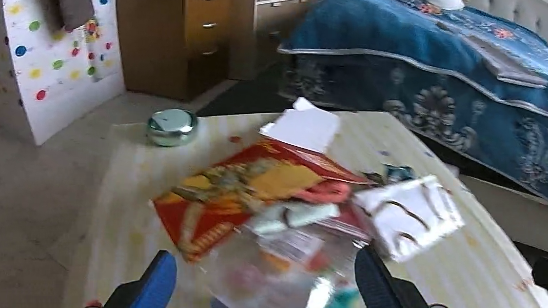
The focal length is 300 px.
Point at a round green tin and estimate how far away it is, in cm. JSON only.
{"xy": [171, 129], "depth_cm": 33.6}
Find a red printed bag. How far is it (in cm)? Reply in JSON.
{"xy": [217, 202], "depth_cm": 21.2}
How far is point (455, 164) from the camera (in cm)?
57.5
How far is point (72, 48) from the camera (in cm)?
102.8
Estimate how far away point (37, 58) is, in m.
0.89
